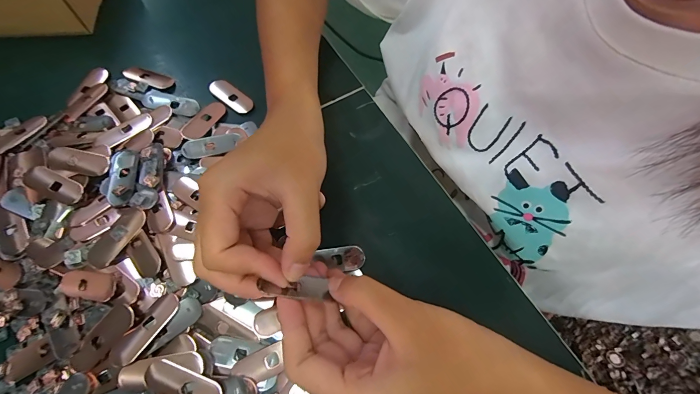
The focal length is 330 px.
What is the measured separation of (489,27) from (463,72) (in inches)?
1.35

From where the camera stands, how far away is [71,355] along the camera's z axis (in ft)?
0.723

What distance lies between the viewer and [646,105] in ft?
0.540

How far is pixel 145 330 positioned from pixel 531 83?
30.0 centimetres

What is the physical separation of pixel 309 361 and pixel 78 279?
0.185 m

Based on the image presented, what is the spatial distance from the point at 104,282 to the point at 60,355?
0.051m

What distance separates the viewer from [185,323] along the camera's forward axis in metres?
0.226

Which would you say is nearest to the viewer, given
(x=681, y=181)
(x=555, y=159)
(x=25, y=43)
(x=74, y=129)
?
(x=681, y=181)

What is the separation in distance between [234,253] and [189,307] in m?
0.084

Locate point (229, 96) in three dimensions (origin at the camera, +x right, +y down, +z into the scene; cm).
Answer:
(-11.5, -9.6, 31.8)

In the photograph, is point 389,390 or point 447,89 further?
point 447,89

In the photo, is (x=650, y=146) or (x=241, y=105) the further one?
(x=241, y=105)

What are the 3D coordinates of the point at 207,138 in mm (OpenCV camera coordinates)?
(-124, -51, 290)

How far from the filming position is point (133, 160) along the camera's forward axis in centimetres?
26.9

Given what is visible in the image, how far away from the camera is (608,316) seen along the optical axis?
24.4cm

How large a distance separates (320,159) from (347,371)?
119mm

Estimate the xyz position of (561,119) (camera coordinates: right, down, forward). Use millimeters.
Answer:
(131, -48, 206)

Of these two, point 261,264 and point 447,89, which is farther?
point 447,89

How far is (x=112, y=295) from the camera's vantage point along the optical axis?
230 millimetres

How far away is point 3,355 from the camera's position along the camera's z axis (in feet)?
0.747

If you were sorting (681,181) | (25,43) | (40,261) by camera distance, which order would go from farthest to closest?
(25,43), (40,261), (681,181)

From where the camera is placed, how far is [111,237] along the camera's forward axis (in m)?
0.245

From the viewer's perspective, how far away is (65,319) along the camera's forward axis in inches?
9.05
